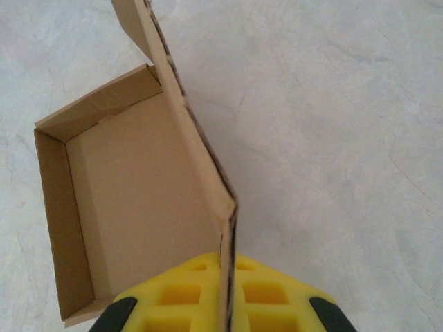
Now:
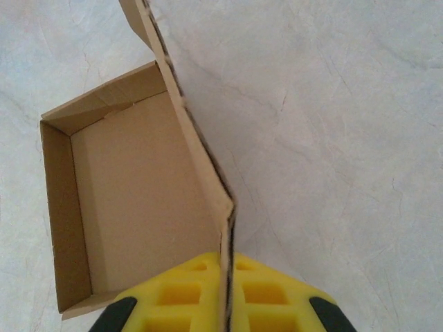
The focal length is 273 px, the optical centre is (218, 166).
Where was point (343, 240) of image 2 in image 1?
[302, 233]
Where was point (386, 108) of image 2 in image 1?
[336, 102]
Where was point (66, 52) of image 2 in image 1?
[30, 68]
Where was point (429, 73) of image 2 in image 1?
[374, 66]
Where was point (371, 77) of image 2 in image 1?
[321, 73]
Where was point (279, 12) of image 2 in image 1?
[232, 15]
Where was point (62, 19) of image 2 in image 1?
[24, 35]
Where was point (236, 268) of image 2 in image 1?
on the gripper
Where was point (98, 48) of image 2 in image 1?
[62, 62]
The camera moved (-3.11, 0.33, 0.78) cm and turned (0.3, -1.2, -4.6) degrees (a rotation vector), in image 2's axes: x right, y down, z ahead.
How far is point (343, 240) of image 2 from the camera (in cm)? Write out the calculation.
Match in image 1: (302, 233)
Lens distortion: small
Corrected for the turn = (302, 233) rotated by (-0.3, 1.2, 4.6) degrees = (303, 242)
Parallax in x = 303 − 343 = -40 px
Pixels from centre = 303 − 218 = 85 px
Depth = (focal length × move right − pixels from centre × move ahead) ÷ parallax = (273 × (-3.11) − 85 × 0.78) ÷ (-40) = (-849.03 − 66.3) ÷ (-40) = -915.33 ÷ (-40) = 22.9 cm
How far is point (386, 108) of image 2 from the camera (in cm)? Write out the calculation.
Match in image 1: (336, 102)
Lens distortion: small
Corrected for the turn = (336, 102) rotated by (-0.3, 1.2, 4.6) degrees = (347, 113)
Parallax in x = 347 − 386 = -39 px
Pixels from centre = 347 − 218 = 129 px
Depth = (focal length × move right − pixels from centre × move ahead) ÷ parallax = (273 × (-3.11) − 129 × 0.78) ÷ (-39) = (-849.03 − 100.62) ÷ (-39) = -949.65 ÷ (-39) = 24.3 cm
